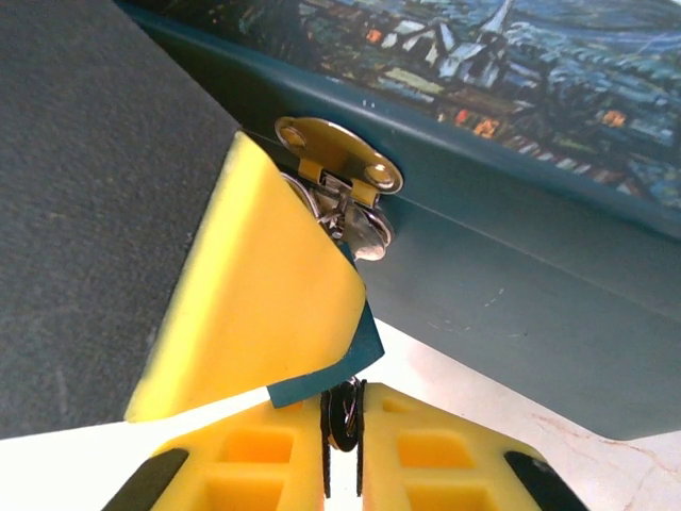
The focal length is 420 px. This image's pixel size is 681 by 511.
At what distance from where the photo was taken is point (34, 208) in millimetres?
40

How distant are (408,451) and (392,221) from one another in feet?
0.153

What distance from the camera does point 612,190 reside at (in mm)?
62

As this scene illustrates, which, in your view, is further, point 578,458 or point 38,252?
point 578,458

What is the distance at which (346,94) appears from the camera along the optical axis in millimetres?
69

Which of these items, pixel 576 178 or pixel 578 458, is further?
pixel 578 458

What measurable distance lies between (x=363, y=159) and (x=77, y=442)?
0.178 meters

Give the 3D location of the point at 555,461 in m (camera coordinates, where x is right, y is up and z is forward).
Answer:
(0.075, -0.071, 0.143)

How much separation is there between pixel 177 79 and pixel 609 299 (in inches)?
3.32

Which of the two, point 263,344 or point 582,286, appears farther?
point 582,286

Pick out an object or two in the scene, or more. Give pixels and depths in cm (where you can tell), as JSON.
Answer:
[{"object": "painted blue tin box", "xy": [512, 246]}, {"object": "small silvery-shackled padlock", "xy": [363, 229], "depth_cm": 9.3}, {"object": "thin grey metal key", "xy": [342, 417], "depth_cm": 8.3}]

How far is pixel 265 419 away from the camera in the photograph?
0.073 m

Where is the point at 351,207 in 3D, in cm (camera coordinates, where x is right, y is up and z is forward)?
(0.3, 1.0, 8.7)

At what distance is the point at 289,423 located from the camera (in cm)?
7.2

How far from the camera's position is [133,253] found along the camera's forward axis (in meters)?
0.047

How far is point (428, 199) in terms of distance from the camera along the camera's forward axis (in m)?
0.077

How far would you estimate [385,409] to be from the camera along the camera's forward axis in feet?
0.262
